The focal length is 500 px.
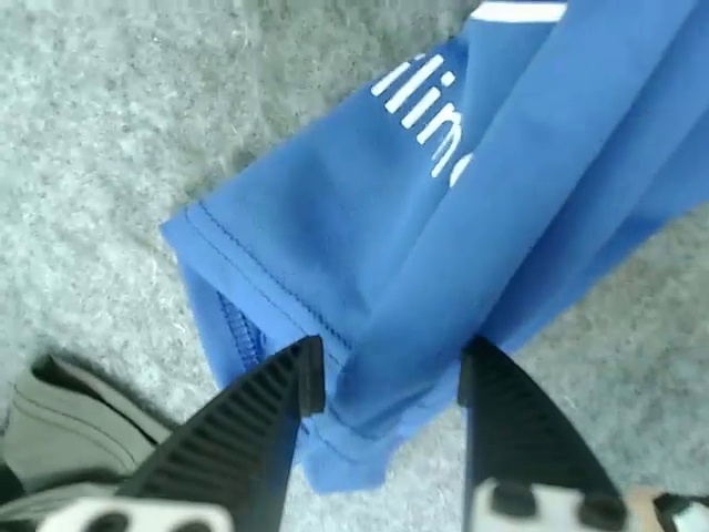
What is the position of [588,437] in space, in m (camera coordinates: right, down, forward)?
(0.080, 0.058, 0.170)

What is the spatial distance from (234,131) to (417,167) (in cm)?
6.1

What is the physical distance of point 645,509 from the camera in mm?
175

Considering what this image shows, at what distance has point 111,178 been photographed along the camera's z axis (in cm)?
17.2

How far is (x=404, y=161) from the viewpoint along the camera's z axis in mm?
149

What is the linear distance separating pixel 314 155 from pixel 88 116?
79 mm

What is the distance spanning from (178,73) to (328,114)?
0.165 feet

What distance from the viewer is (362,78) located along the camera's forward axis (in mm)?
151

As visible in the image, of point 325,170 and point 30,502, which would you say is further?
point 30,502

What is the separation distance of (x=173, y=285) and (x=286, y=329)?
4.9 centimetres

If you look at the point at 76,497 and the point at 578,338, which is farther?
the point at 76,497

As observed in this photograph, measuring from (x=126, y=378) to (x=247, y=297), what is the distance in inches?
2.70

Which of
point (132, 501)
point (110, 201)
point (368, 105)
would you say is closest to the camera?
point (132, 501)

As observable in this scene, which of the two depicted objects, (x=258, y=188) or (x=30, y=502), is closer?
(x=258, y=188)

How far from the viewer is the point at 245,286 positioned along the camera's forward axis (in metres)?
0.161

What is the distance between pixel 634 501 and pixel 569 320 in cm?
7.1

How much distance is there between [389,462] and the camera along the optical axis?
17.7 cm

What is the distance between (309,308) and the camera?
0.158 m

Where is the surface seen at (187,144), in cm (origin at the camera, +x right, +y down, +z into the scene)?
(-5.4, -4.0, 16.5)

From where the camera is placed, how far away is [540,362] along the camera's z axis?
16.6cm

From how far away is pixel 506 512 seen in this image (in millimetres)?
72

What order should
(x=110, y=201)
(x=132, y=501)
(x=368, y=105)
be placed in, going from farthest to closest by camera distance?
(x=110, y=201)
(x=368, y=105)
(x=132, y=501)

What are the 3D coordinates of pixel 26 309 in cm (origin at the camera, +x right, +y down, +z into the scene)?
(-12.4, 1.6, 19.1)
